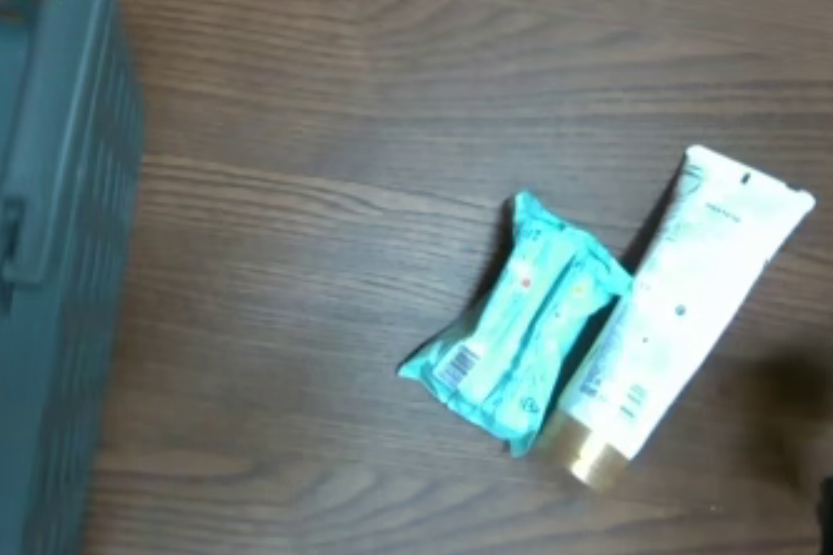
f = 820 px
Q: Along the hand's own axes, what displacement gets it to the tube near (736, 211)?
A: Move the gripper 19.9 cm right, 12.9 cm down and 34.6 cm forward.
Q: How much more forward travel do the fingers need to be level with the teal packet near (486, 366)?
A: Roughly 29.1 cm ahead of the tips.
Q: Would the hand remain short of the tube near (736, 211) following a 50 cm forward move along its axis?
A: no
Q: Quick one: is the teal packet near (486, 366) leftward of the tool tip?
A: no
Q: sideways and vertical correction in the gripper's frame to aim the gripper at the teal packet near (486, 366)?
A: It's 5.4 cm right and 19.7 cm down.
